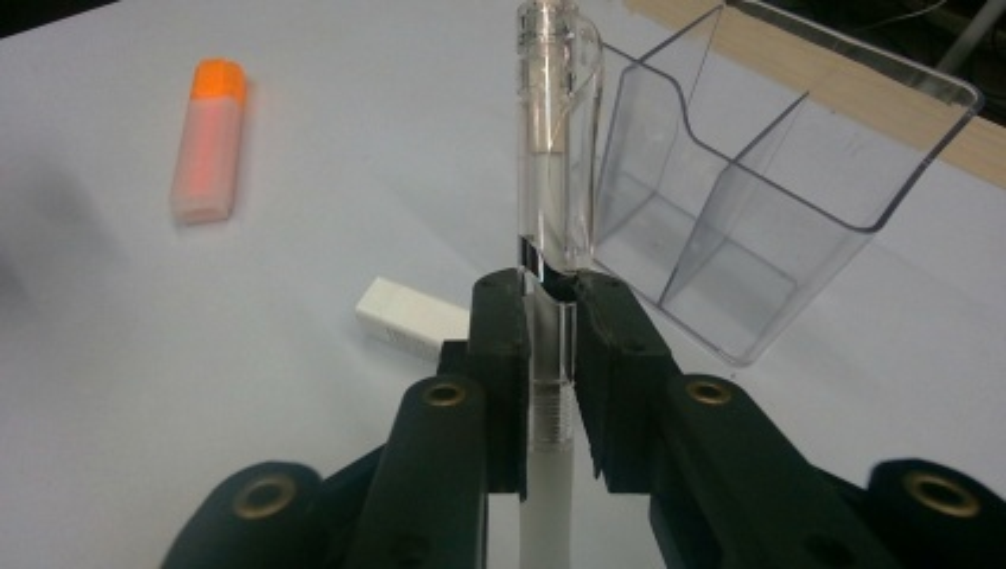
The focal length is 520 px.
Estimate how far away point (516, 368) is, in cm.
7.5
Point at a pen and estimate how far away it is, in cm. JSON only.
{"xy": [551, 178], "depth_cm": 8.7}
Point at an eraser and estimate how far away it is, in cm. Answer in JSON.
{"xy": [411, 316], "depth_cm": 19.8}
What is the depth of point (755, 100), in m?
0.198
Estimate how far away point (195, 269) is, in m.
0.234
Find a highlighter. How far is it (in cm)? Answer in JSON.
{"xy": [212, 141], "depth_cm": 26.2}
